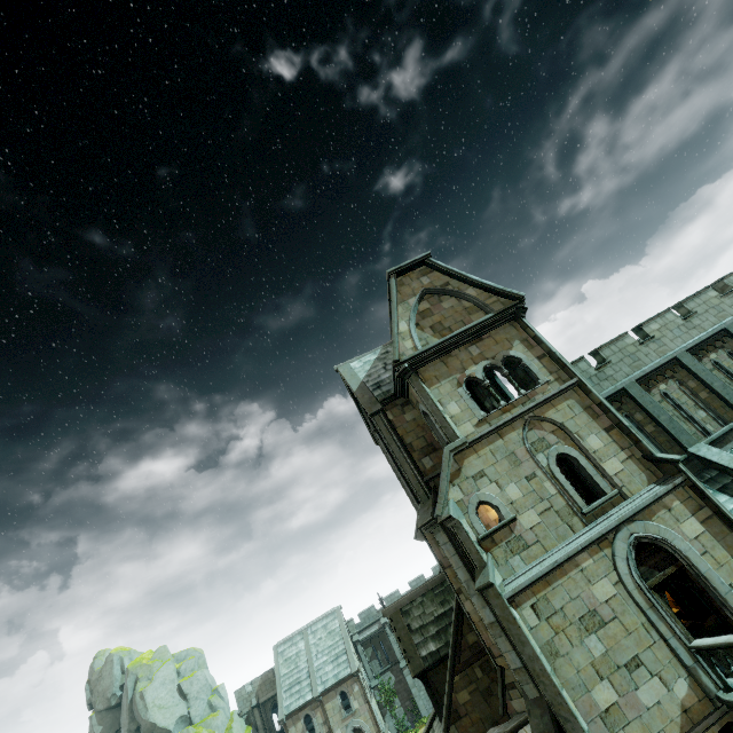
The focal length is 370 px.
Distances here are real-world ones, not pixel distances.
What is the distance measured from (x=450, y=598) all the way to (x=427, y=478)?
10457 mm

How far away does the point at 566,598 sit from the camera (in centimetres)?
1103

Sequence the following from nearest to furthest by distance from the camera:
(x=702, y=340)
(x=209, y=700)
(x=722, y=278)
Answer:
1. (x=702, y=340)
2. (x=722, y=278)
3. (x=209, y=700)

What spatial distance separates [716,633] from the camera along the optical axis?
482 inches

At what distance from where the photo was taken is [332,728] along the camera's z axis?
35.9 metres

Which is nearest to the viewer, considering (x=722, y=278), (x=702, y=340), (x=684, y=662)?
(x=684, y=662)

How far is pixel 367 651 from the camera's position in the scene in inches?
1671

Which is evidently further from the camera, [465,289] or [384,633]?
[384,633]

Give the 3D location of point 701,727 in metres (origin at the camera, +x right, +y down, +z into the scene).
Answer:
(8.53, 9.20, 9.33)

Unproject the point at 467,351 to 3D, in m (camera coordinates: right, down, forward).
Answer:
(4.39, -0.67, 15.88)

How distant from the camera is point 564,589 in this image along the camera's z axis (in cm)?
1115

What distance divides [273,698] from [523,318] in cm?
4984

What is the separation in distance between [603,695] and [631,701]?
0.70 m

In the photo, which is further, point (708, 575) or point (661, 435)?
point (661, 435)

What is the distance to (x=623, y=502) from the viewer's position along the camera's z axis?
12.4 m

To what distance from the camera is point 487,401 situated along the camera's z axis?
2286 centimetres

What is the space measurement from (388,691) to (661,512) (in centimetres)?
4248

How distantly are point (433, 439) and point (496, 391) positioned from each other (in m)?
6.60

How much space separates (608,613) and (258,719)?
4696 cm

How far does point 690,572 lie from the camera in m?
11.1

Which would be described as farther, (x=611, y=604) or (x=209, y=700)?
(x=209, y=700)

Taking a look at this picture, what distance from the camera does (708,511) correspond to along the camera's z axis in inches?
466

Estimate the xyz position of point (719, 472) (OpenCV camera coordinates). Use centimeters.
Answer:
(1390, 417, 1442)
